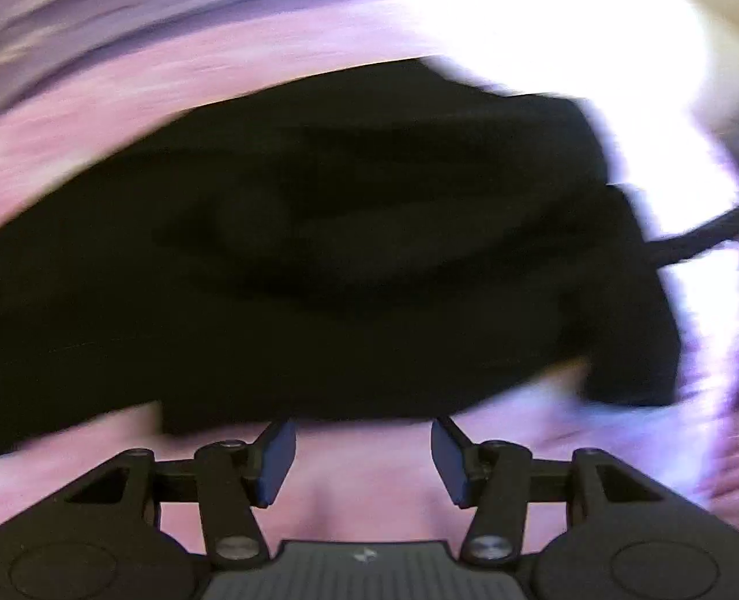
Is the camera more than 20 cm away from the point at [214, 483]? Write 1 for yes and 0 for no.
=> 0
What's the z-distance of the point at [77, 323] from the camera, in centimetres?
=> Approx. 24.4 cm
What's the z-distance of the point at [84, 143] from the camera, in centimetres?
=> Approx. 36.6 cm
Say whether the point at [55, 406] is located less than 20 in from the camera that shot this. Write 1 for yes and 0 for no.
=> 1
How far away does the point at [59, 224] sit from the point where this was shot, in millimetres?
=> Approx. 280 mm
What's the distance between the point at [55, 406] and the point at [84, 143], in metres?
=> Approx. 0.296 m
